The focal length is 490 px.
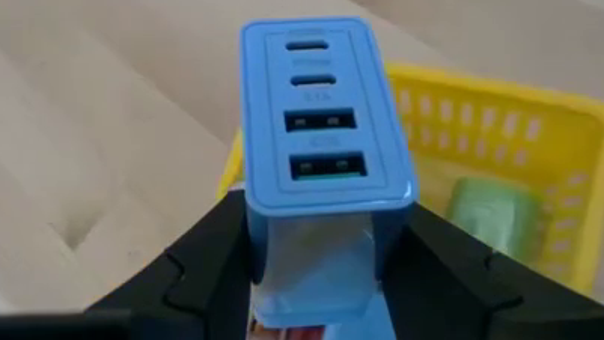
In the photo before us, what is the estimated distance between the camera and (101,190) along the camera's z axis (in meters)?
0.25

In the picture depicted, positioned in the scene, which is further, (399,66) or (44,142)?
(44,142)

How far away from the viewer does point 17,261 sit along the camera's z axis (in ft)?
0.85

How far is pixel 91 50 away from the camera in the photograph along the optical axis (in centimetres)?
27.3

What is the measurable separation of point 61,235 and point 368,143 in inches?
8.79

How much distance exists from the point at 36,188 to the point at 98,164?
0.04m

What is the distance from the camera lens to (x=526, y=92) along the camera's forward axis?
0.519 feet

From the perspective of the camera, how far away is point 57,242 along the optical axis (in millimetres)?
254

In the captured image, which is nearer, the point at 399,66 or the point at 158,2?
the point at 399,66

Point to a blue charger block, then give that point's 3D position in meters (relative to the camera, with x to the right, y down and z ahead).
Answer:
[323, 130], at (0.003, -0.007, 0.084)

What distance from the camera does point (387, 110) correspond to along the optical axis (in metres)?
0.09

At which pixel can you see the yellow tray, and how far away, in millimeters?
(577, 140), 159 millimeters

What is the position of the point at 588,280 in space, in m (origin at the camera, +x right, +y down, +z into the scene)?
(0.079, 0.030, 0.143)

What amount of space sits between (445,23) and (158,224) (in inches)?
6.45

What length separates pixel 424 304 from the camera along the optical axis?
0.269ft

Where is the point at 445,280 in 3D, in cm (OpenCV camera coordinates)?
(2.1, 1.6, 7.4)

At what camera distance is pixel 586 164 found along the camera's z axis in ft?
0.51

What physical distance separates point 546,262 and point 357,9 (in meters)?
0.14

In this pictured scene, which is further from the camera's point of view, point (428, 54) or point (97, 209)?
point (97, 209)
